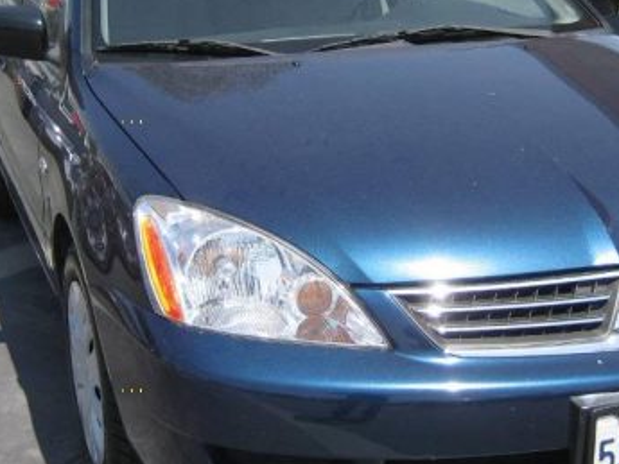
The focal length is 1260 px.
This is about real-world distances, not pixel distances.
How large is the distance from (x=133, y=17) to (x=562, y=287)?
1726 mm

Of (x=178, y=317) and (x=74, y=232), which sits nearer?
(x=178, y=317)

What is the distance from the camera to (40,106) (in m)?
3.87

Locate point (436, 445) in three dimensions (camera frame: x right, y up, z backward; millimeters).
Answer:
(255, -428, -2530)

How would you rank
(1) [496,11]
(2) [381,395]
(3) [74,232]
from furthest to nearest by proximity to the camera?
(1) [496,11] > (3) [74,232] > (2) [381,395]

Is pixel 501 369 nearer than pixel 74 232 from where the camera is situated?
Yes

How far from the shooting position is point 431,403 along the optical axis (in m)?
2.50

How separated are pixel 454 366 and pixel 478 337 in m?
0.10

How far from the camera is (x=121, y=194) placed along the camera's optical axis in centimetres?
293

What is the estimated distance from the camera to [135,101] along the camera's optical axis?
10.8ft

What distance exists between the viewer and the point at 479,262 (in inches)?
103

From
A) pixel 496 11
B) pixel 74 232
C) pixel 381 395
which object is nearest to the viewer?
pixel 381 395

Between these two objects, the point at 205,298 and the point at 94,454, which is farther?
the point at 94,454

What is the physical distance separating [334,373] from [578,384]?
0.49m

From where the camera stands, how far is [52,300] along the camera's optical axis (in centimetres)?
494

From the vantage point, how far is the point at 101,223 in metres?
3.02

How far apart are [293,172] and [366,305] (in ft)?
1.40

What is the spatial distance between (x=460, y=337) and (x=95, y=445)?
3.82 feet

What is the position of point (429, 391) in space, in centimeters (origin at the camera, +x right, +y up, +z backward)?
(24, -32, -251)

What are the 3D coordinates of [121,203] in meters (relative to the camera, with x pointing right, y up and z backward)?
(-0.44, 0.07, -2.92)

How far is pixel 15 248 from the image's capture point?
18.4 feet

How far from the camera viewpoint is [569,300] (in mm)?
2627

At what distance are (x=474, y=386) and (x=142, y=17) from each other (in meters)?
1.78
